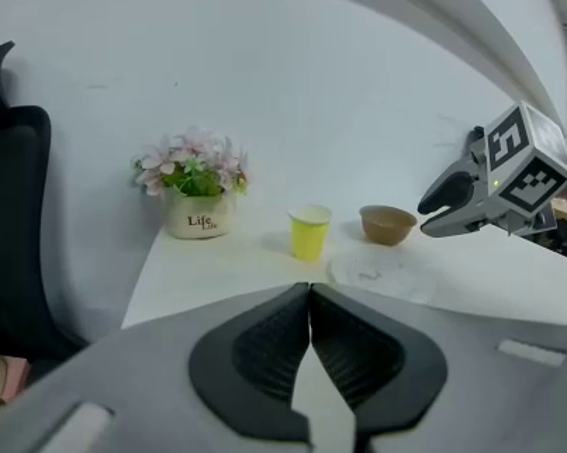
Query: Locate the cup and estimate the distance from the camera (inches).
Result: 311,228, 12.4in
